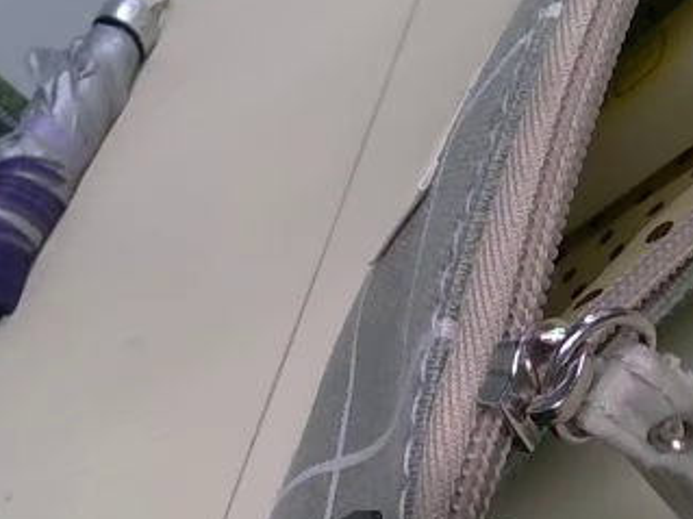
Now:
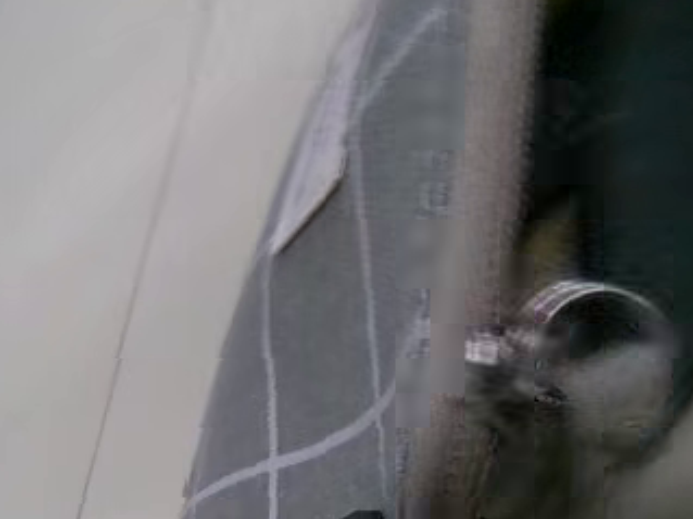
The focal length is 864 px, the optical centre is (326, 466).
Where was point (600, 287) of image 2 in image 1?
moved
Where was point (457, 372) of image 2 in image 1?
moved
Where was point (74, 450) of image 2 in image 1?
[310, 231]
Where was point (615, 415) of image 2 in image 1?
moved
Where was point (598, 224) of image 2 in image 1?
moved
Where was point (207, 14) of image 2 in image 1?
out of view
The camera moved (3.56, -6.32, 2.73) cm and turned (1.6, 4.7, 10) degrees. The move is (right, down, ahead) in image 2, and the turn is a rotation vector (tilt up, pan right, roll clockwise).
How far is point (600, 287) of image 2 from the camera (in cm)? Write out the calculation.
Same point in image 1: it moved, so can't triangulate
Estimated depth: about 6.7 cm
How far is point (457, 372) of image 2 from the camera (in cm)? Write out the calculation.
Same point in image 1: it moved, so can't triangulate
Estimated depth: about 7.0 cm
